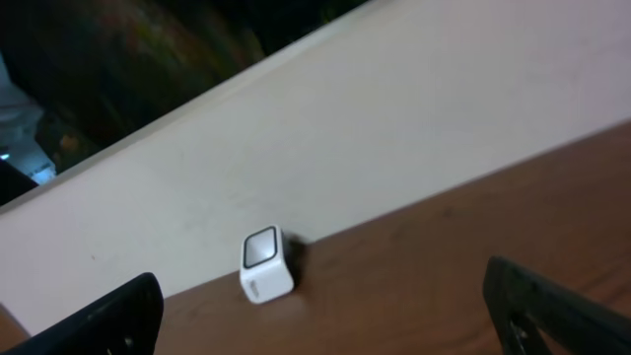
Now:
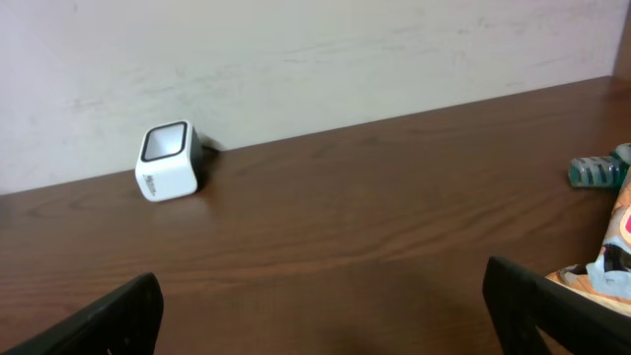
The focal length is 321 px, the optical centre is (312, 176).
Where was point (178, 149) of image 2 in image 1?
[273, 253]
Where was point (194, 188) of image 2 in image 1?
[291, 287]
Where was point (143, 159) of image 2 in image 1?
[245, 266]
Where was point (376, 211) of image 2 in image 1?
[468, 293]
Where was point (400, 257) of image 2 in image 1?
hidden
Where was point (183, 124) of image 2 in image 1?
[273, 228]
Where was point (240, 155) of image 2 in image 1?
[324, 246]
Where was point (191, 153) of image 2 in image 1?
[284, 254]
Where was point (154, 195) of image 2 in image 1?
[257, 298]
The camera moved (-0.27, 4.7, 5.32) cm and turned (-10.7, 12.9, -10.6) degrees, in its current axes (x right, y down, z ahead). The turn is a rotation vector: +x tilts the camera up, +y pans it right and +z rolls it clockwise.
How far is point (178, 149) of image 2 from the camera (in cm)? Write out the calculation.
Match in image 1: (273, 253)
Lens distortion: small
With the camera's turn undone = (273, 253) rotated by (10.7, -12.9, 10.6) degrees = (190, 179)
Disparity in y = 179 - 149 = 30 px
Pixels from centre = 179 - 176 = 3 px
Depth = (focal length * move down - pixels from centre * move ahead) / disparity = (321 * 4.7 - 3 * 5.32) / 30 = (1508.7 - 15.96) / 30 = 1492.74 / 30 = 49.8 cm
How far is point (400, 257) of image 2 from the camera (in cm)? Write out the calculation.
Match in image 1: hidden, so can't triangulate
Depth by eye ~ 32.1 cm
